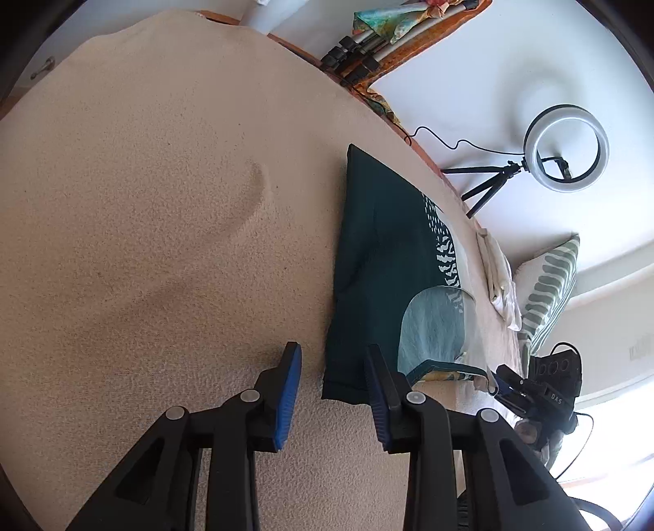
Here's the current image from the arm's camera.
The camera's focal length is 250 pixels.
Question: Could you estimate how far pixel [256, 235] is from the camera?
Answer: 0.132 m

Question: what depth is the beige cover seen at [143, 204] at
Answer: 0.093 m

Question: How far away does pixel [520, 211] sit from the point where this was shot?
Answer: 0.624 m

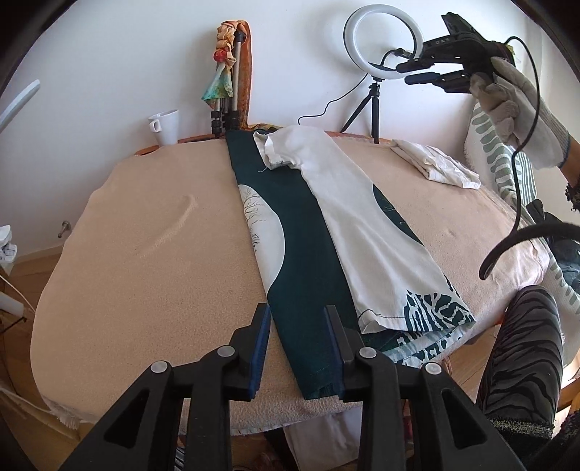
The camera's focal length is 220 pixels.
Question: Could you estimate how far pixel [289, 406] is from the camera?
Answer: 0.136 m

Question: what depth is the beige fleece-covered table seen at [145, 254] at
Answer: 0.219 m

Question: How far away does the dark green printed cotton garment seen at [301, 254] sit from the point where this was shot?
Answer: 0.234 m

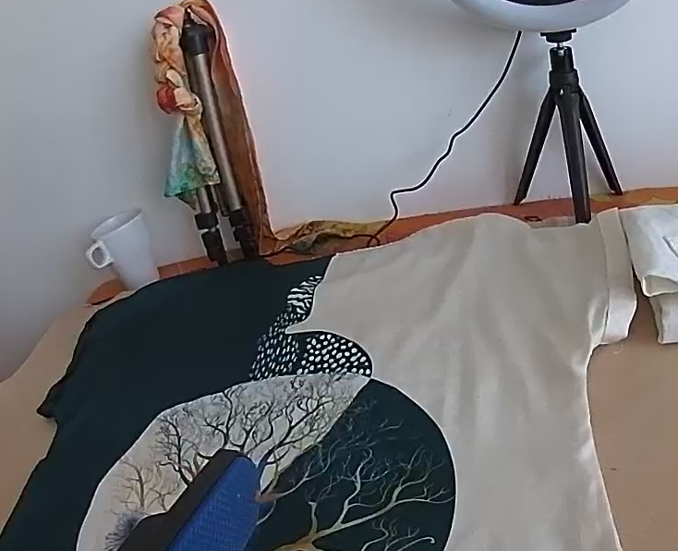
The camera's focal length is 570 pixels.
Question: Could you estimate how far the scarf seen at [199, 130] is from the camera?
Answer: 0.647 m

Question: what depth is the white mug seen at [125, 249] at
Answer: 0.730 m

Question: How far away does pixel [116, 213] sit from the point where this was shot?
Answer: 0.799 m

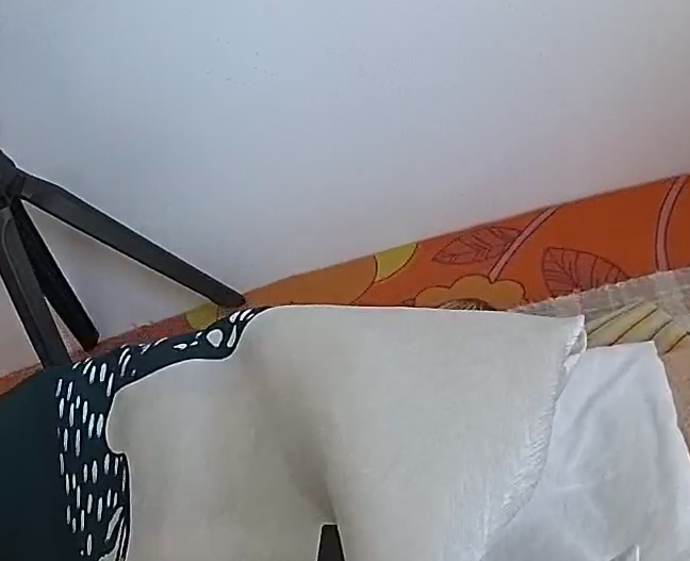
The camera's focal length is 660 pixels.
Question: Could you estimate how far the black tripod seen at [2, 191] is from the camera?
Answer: 0.319 m

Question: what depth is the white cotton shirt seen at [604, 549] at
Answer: 0.170 m

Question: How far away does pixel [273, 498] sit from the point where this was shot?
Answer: 0.134 m

